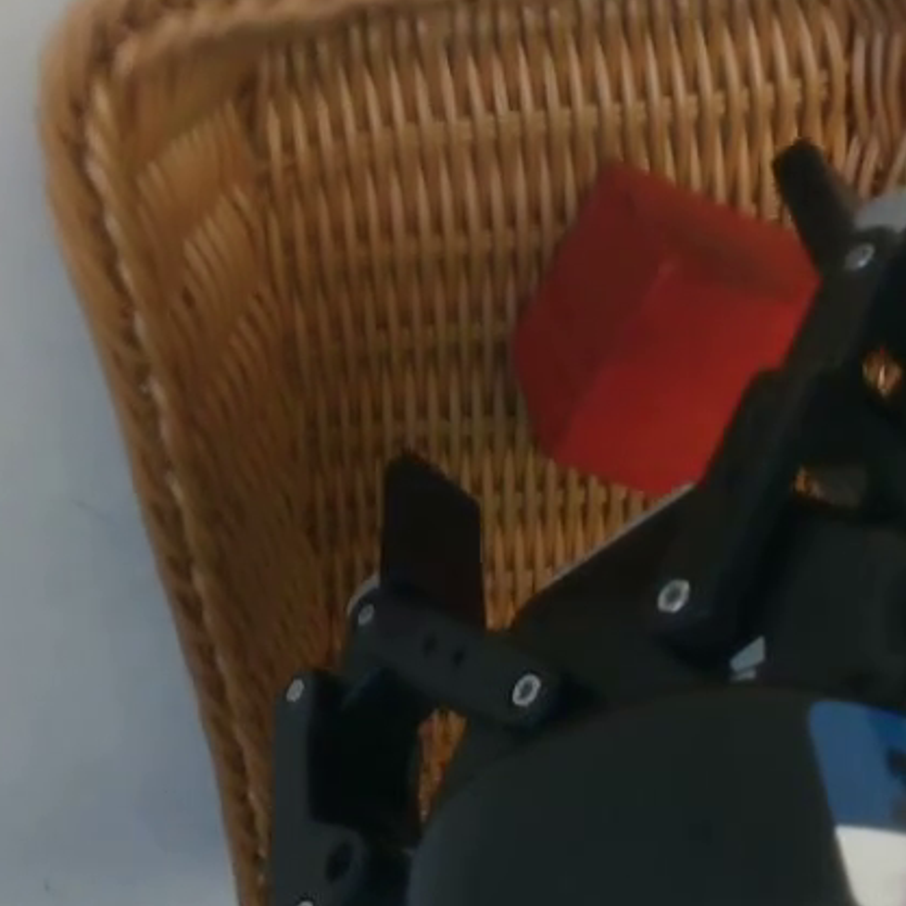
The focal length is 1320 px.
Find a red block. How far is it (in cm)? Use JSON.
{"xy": [659, 357], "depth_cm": 26.4}
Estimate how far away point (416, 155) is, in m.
0.28
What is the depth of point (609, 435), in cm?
27.7
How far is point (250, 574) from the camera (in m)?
0.30
